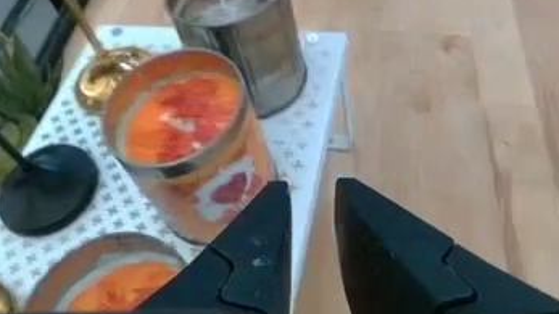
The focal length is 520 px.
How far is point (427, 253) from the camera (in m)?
0.071
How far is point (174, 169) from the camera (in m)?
0.239
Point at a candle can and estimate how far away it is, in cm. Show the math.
Location: (184, 139)
Edges: (137, 182), (248, 96)
Apparent size = sqrt((248 - 137)**2 + (182 - 96)**2) = 140 px
Actual size ~ 6.6 cm
Distance from the camera = focal length * actual size / apparent size = 520 * 6.6 / 140 = 24.5 cm
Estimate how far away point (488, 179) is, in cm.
43.9
